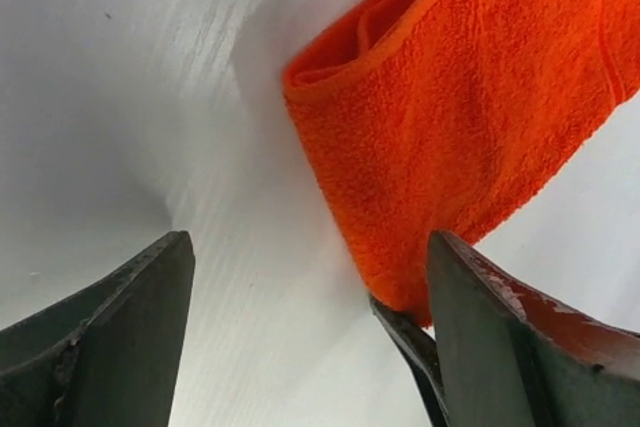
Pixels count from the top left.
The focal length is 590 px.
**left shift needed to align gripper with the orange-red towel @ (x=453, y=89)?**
no

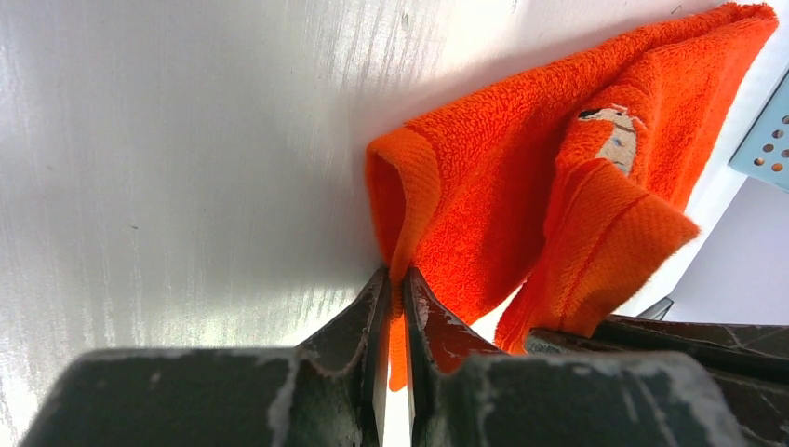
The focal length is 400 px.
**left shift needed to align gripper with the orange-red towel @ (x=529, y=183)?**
no

